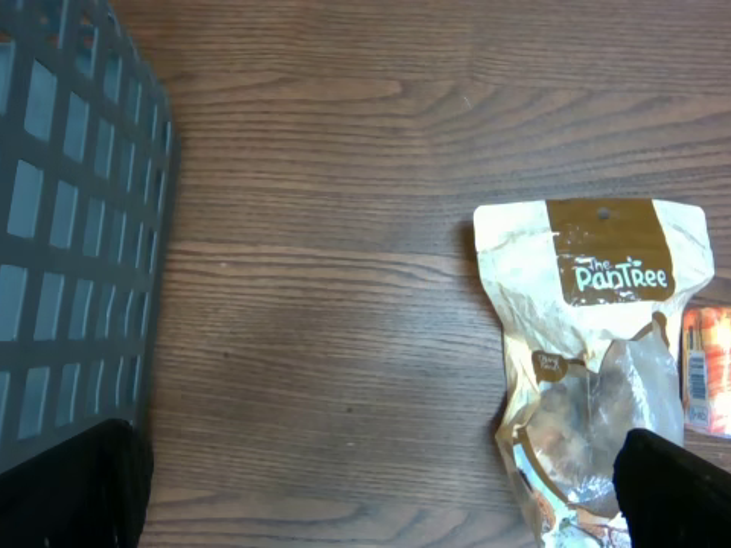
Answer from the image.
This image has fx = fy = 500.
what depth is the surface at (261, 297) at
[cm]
33.3cm.
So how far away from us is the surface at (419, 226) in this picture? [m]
0.333m.
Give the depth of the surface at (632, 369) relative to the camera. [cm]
27.1cm.
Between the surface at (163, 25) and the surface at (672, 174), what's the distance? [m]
0.375m.
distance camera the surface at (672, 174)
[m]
0.329m.
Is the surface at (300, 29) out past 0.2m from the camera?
Yes.
